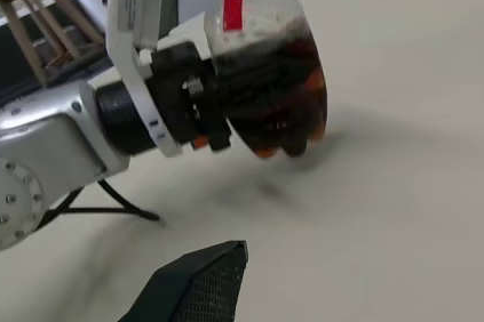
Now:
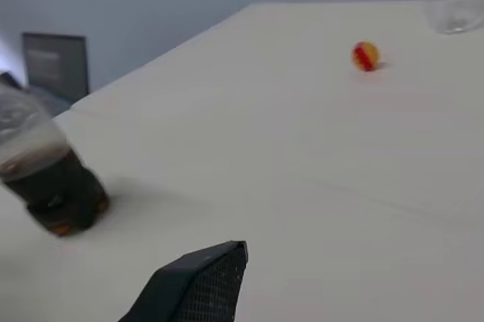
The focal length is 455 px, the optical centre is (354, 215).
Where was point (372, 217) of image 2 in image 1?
out of view
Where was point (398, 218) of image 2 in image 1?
out of view
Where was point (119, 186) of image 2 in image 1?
hidden
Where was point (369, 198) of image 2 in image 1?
out of view
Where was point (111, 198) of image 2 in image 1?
hidden
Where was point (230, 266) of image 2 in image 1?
on the gripper
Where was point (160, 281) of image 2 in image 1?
on the gripper
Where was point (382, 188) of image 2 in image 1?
out of view
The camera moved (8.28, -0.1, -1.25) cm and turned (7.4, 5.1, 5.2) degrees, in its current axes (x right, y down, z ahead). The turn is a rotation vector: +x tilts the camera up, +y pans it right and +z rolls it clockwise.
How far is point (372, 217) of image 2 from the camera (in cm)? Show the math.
In image 1: out of view, so can't triangulate
Depth by eye ≈ 30.5 cm
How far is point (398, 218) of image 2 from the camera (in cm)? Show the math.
In image 1: out of view, so can't triangulate
Depth by eye ≈ 29.8 cm
